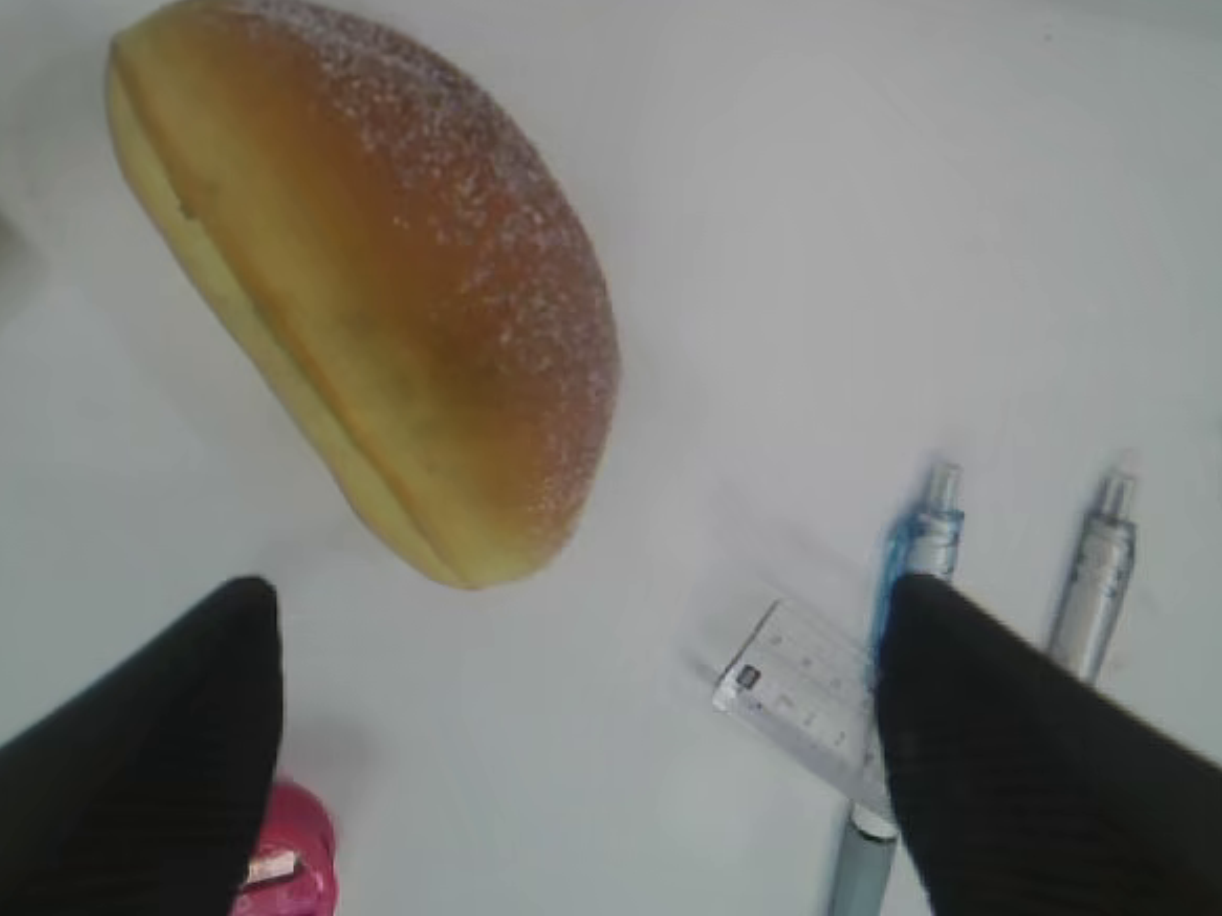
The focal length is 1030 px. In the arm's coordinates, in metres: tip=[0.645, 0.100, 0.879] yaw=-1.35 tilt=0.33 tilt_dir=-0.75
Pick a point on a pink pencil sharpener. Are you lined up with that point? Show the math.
Pink pencil sharpener: at (290, 883)
Where the gripper would land: (490, 510)
Offset right in the image ~ -0.035 m
Offset up in the image ~ -0.086 m
Image right, in the arm's axes = (cos(yaw), sin(yaw)) = (cos(-1.35), sin(-1.35)) = (0.219, -0.976)
Image up, in the arm's axes = (-sin(yaw), cos(yaw)) = (0.976, 0.219)
Move = offset right * image right + offset up * image up = -0.035 * (0.219, -0.976) + (-0.086) * (0.976, 0.219) = (-0.092, 0.015) m
New position = tip + move = (0.645, 0.100) + (-0.092, 0.015) = (0.553, 0.115) m
Distance to move = sqrt((-0.092)**2 + 0.015**2) = 0.093 m
Lined up (within 0.02 m)? 0.093 >= 0.02, so no
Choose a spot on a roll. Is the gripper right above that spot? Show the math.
Roll: at (374, 229)
Where the gripper would land: (490, 510)
Offset right in the image ~ -0.018 m
Offset up in the image ~ 0.047 m
Image right, in the arm's axes = (cos(yaw), sin(yaw)) = (cos(-1.35), sin(-1.35)) = (0.219, -0.976)
Image up, in the arm's axes = (-sin(yaw), cos(yaw)) = (0.976, 0.219)
Move = offset right * image right + offset up * image up = -0.018 * (0.219, -0.976) + 0.047 * (0.976, 0.219) = (0.042, 0.028) m
New position = tip + move = (0.645, 0.100) + (0.042, 0.028) = (0.687, 0.128) m
Distance to move = sqrt(0.042**2 + 0.028**2) = 0.050 m
Lined up (within 0.02 m)? 0.050 >= 0.02, so no
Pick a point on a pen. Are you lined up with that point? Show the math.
Pen: at (927, 537)
Where the gripper would land: (490, 510)
Offset right in the image ~ 0.116 m
Offset up in the image ~ -0.030 m
Image right, in the arm's axes = (cos(yaw), sin(yaw)) = (cos(-1.35), sin(-1.35)) = (0.219, -0.976)
Image up, in the arm's axes = (-sin(yaw), cos(yaw)) = (0.976, 0.219)
Move = offset right * image right + offset up * image up = 0.116 * (0.219, -0.976) + (-0.030) * (0.976, 0.219) = (-0.004, -0.120) m
New position = tip + move = (0.645, 0.100) + (-0.004, -0.120) = (0.641, -0.020) m
Distance to move = sqrt((-0.004)**2 + (-0.120)**2) = 0.120 m
Lined up (within 0.02 m)? 0.120 >= 0.02, so no
